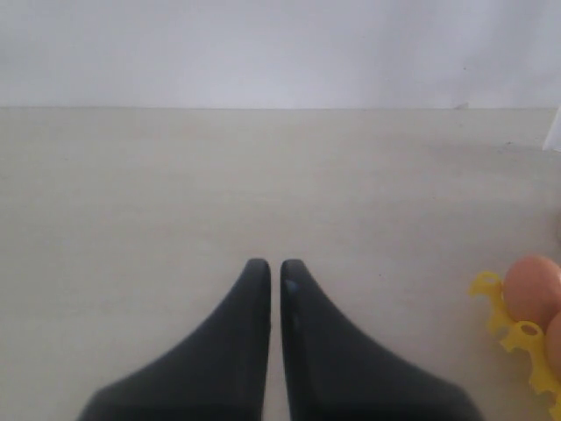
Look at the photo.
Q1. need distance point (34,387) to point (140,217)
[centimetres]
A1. My estimate is 18.4 cm.

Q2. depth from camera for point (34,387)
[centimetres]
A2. 28.2 cm or so.

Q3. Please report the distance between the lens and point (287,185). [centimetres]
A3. Around 49.1 cm.

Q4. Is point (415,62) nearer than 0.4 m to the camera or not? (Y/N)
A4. N

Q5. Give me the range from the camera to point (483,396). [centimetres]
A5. It's 28.1 cm away.

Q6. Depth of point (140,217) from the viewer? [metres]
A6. 0.435 m, roughly.

